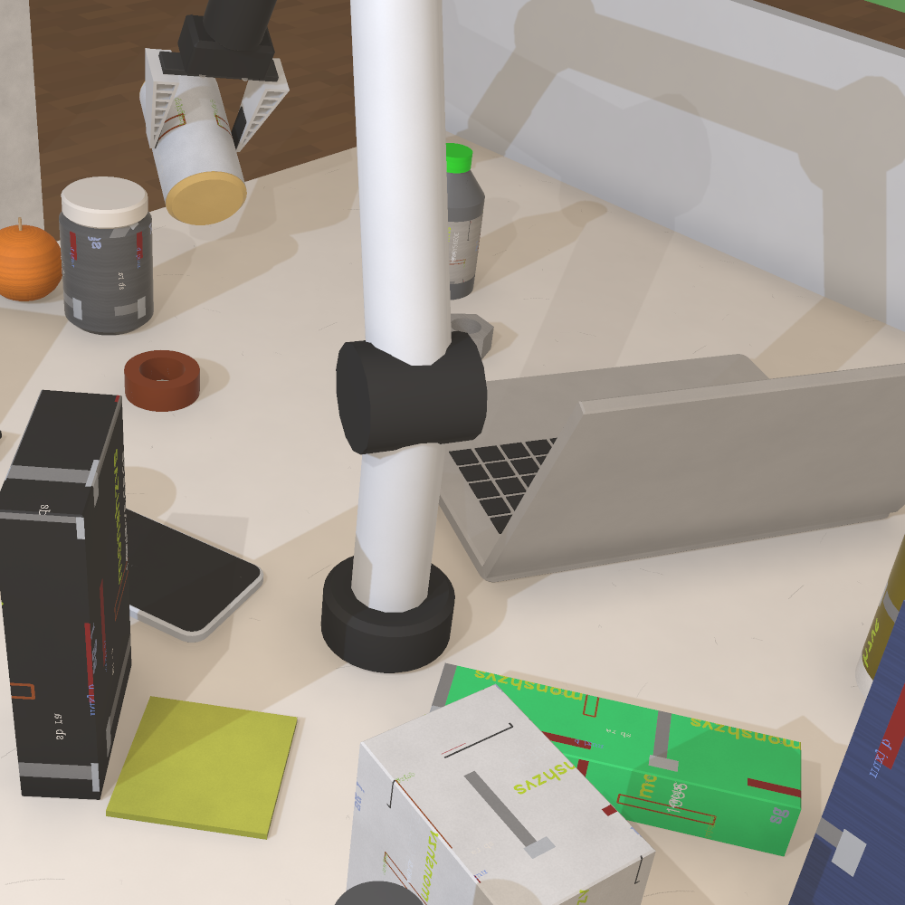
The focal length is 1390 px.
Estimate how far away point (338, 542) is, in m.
0.875
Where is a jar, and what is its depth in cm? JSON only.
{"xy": [107, 255], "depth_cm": 100.7}
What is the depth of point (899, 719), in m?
0.554
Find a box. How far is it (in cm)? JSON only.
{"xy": [662, 761], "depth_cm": 69.9}
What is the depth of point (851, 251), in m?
1.198
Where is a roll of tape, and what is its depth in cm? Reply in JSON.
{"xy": [162, 392], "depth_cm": 96.5}
